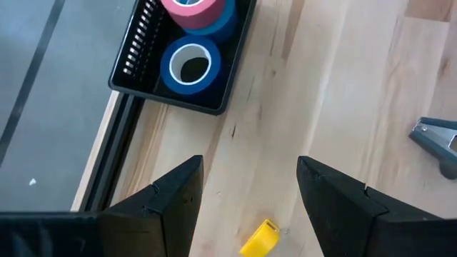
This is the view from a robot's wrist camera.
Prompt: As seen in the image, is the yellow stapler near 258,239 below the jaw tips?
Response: yes

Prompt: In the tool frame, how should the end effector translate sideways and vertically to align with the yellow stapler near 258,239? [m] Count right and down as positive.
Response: [0.014, 0.101]

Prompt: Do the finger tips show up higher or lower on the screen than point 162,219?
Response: higher

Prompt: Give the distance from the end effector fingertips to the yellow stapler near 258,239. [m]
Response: 0.118

